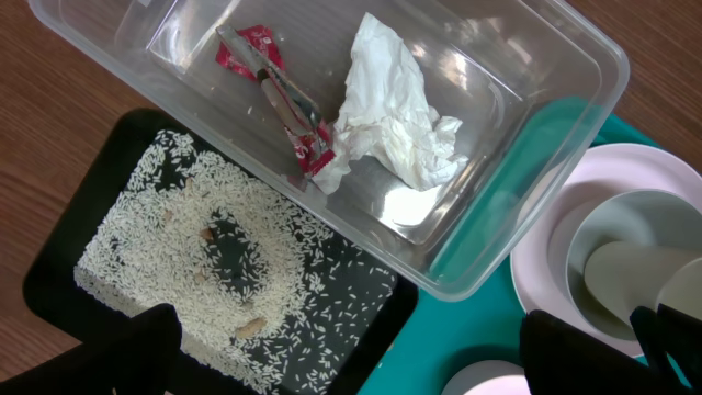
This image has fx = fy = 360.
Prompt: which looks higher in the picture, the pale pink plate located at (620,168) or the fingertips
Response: The pale pink plate located at (620,168).

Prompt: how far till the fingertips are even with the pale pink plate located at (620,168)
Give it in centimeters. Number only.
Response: 21.7

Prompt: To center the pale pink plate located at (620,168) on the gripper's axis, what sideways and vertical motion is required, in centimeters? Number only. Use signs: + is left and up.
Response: -23.3, -3.9

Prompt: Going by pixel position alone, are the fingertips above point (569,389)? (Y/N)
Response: Y.

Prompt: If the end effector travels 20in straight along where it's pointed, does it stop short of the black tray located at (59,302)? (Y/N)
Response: N.

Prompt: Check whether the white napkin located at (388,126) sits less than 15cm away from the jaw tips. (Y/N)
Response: N.

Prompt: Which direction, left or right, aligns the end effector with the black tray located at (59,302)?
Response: left

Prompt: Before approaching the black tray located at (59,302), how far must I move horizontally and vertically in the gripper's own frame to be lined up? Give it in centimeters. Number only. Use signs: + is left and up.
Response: 25.9, -14.7

